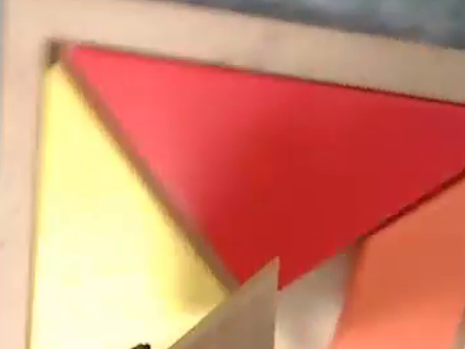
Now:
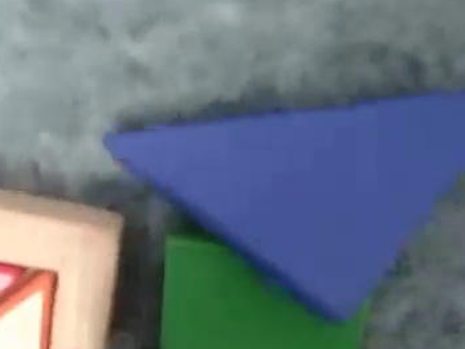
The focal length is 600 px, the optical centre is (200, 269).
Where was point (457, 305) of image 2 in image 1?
out of view
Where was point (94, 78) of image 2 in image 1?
out of view
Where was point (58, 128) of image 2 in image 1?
out of view
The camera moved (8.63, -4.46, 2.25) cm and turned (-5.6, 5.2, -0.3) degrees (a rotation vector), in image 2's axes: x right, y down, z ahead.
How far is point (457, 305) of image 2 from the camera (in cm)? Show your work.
Match in image 1: out of view, so can't triangulate
Depth by eye ≈ 11.2 cm
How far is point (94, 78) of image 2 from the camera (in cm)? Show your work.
Match in image 1: out of view, so can't triangulate
Depth by eye ≈ 10.0 cm
